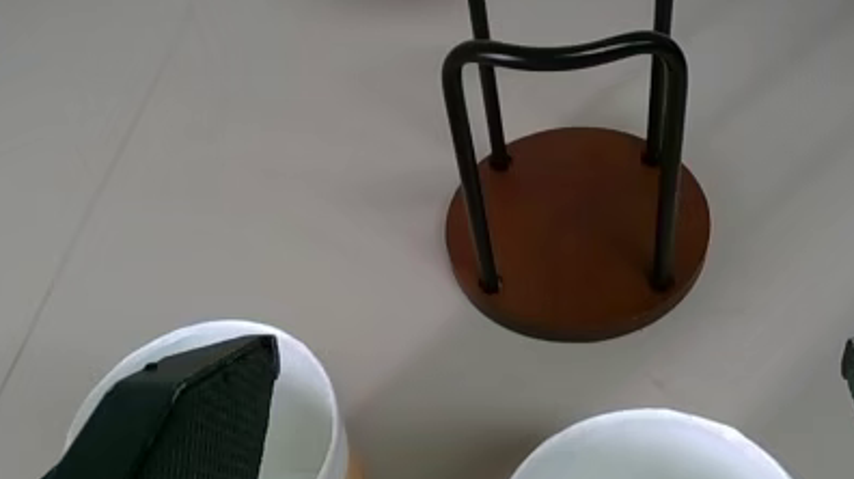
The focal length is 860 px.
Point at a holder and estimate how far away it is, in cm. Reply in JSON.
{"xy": [566, 272], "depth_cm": 32.8}
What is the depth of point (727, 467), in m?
0.213
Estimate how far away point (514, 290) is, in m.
0.326
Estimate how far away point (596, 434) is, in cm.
21.3
